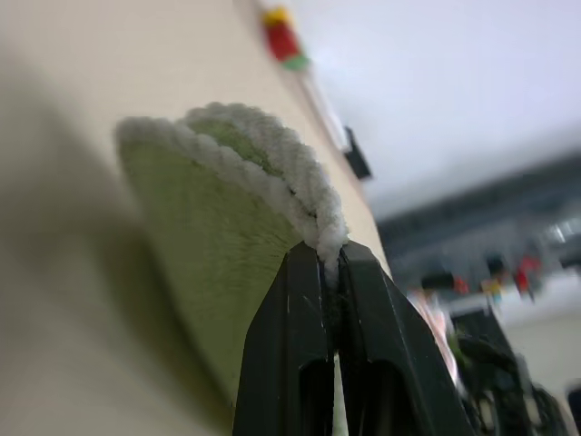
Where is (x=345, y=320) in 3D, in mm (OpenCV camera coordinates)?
(11, 20, 69)

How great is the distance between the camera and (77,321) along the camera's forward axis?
114mm

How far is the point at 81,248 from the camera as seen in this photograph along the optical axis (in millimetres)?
124

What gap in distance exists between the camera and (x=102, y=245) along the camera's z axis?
0.130 m

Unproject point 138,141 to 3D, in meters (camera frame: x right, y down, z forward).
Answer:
(-0.052, -0.027, 0.123)

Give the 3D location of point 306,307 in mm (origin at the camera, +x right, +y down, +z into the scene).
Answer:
(3, 16, 66)

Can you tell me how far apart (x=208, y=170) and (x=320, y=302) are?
0.182 ft

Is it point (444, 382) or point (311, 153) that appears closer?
point (444, 382)

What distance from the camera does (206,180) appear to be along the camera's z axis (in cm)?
10.5

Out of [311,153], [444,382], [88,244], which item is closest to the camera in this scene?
[444,382]

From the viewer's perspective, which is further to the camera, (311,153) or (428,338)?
(311,153)

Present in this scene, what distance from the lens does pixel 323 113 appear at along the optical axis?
2.386 feet

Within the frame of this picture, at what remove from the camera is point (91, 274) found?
0.123 m

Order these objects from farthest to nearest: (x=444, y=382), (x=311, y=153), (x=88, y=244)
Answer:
(x=88, y=244)
(x=311, y=153)
(x=444, y=382)

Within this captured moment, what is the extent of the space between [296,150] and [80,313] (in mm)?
88

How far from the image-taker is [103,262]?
0.128 m

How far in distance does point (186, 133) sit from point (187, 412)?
105 millimetres

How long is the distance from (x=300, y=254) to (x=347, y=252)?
0.40 inches

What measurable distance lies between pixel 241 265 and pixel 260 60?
1.562 feet

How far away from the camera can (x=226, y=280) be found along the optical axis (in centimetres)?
11.6

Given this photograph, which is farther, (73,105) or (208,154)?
(73,105)

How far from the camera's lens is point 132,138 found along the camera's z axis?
0.125 m

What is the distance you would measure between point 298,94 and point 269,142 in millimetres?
619
